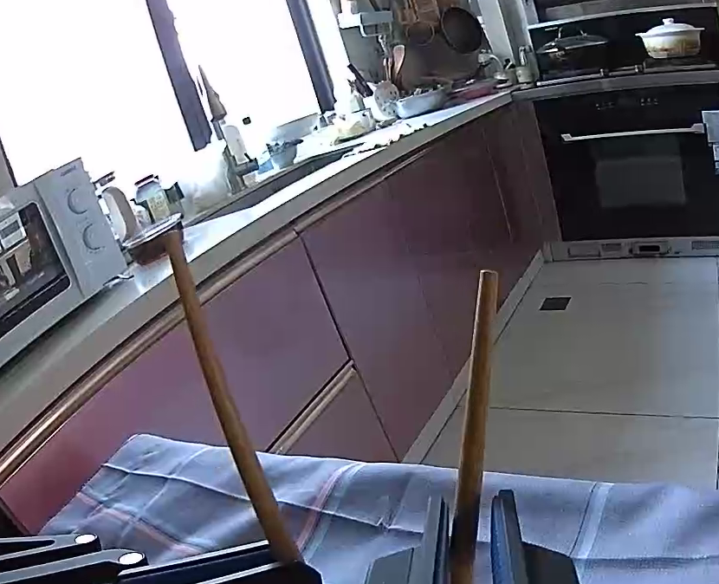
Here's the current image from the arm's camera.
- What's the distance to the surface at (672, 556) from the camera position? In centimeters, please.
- 19.1cm
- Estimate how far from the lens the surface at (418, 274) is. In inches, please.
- 55.3in
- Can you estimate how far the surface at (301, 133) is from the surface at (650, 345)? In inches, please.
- 53.5in
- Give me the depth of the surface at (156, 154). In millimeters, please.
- 1537mm
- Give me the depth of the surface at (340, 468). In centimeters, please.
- 34.5cm
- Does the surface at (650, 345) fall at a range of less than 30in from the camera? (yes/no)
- no
